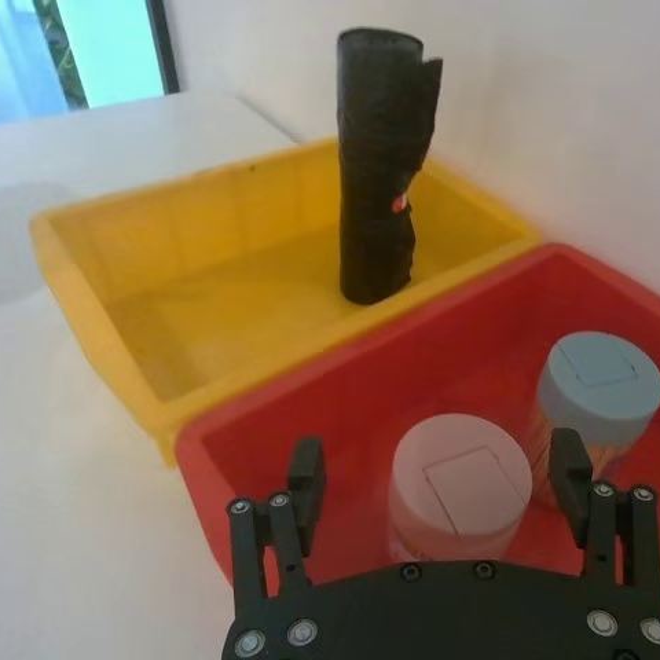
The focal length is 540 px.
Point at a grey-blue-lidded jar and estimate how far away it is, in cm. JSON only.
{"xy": [601, 385], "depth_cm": 20.7}
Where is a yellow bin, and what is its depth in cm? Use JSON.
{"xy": [193, 282], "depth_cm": 38.5}
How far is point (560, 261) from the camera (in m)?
0.32
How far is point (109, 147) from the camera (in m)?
0.53
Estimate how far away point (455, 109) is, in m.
0.36
